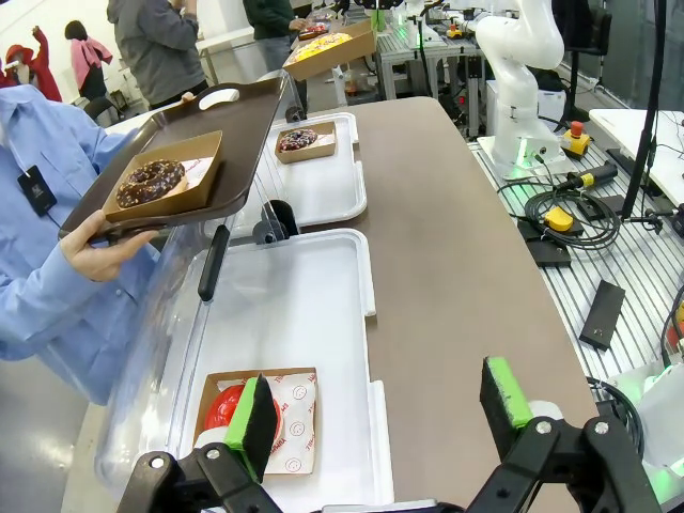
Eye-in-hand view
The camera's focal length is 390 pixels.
The spot at 637,397 further away than the sprinkled chocolate donut located at 296,140? (Y/N) -> N.
The person located at 31,246 further away than the spot at 589,311? (Y/N) -> N.
The white tray located at 321,322 further away than the spot at 440,34? (Y/N) -> N.
The spot at 484,83 further away than the spot at 606,374? (Y/N) -> Y.
The spot at 348,220 further away than the spot at 471,491? (Y/N) -> Y.
